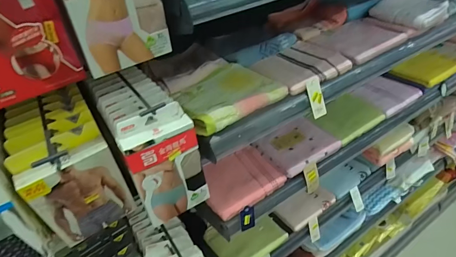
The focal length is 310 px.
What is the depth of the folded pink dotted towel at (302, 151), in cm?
83.8
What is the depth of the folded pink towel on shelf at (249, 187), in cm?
76.3
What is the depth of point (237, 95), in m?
0.590
